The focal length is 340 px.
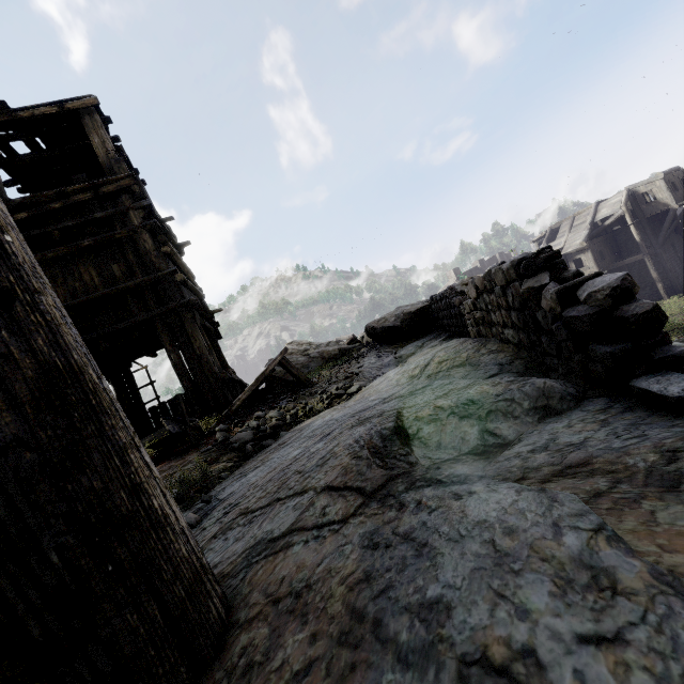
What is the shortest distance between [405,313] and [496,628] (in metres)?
8.15

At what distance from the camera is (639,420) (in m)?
1.24

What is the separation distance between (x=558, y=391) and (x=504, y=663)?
1.43 m

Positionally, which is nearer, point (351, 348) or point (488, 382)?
point (488, 382)

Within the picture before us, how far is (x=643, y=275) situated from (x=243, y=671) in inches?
1642

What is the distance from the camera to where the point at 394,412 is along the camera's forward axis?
2.34 metres

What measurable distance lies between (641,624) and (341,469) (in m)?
1.22

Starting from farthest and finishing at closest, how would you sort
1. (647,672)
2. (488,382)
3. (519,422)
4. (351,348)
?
1. (351,348)
2. (488,382)
3. (519,422)
4. (647,672)

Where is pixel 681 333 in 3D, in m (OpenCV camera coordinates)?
(18.96, -0.45, 19.11)

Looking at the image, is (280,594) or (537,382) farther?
(537,382)

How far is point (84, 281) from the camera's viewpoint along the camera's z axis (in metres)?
8.20

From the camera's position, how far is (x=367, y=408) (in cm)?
304

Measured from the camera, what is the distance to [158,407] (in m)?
11.4

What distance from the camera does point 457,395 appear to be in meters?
2.06

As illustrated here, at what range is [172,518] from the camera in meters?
1.00

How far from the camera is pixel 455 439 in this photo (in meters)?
1.70

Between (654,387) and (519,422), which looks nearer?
(654,387)

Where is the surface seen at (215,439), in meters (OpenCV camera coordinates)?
(-1.68, 1.30, 4.53)

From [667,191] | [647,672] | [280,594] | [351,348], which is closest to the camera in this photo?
[647,672]

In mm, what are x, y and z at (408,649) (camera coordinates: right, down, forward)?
(134, 615, 685)

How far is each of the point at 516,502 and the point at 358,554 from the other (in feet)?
1.65

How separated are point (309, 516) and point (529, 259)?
1891mm

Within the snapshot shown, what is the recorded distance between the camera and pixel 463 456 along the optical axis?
1.55 m
